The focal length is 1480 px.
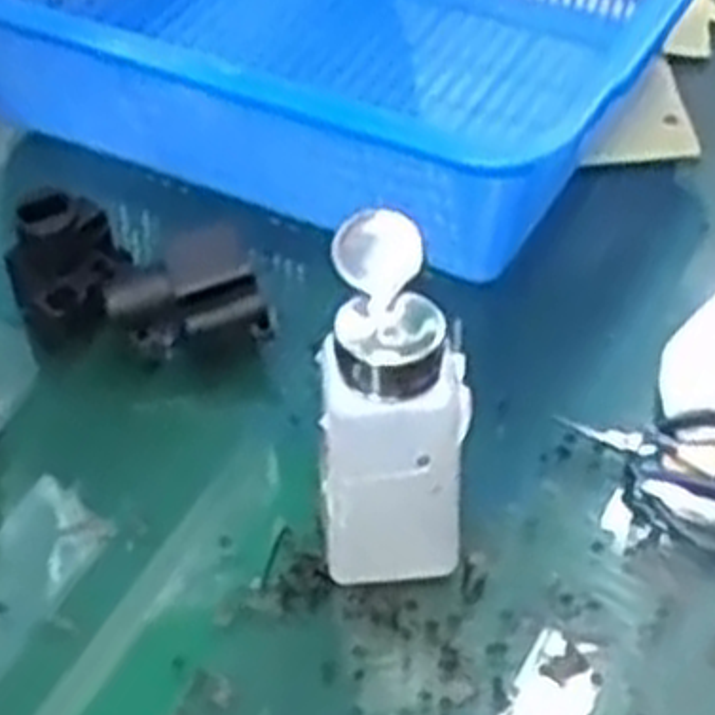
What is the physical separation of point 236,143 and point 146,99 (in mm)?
49

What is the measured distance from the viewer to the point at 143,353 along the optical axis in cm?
70.4

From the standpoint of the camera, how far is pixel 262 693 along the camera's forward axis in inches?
22.87

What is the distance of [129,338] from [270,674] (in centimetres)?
19.9

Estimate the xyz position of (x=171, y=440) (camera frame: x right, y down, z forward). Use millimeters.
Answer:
(-93, 42, 739)

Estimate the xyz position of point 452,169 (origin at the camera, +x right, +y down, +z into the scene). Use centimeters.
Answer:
(4.1, -8.1, 64.3)

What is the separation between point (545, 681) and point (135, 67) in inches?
13.21

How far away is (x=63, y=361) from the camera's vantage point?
0.721 metres

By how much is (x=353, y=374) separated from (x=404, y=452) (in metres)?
0.038

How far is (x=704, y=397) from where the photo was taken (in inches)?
26.23

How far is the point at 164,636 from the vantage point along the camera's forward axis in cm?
59.6

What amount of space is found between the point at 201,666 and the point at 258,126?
25.0 cm

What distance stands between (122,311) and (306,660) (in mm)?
198

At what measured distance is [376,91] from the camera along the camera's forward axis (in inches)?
33.08

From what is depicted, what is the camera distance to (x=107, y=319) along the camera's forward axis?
0.709 m

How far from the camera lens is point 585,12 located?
86.5 centimetres

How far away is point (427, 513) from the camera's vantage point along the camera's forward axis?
0.584m

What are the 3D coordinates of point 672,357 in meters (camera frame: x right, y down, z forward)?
(0.147, 0.000, 0.690)
